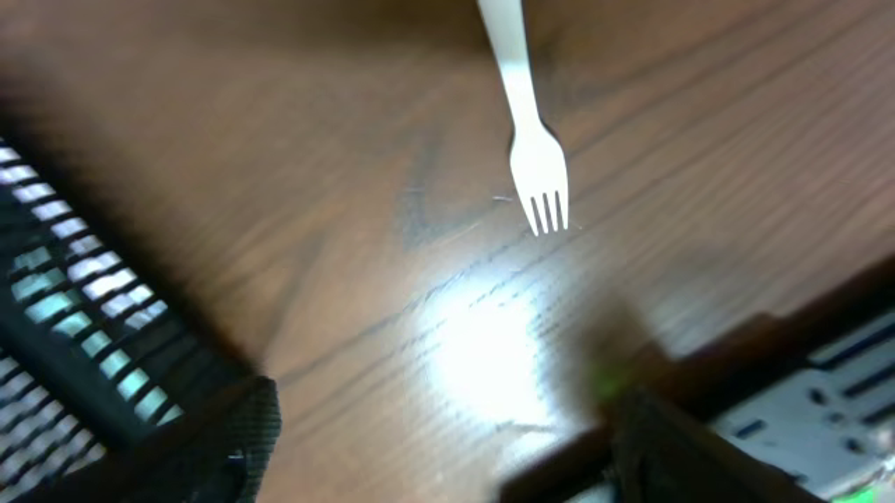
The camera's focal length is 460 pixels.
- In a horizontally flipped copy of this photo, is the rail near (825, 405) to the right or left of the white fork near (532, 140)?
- Left
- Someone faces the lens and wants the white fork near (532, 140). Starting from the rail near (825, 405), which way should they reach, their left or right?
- Right
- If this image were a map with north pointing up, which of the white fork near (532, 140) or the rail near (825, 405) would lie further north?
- The white fork
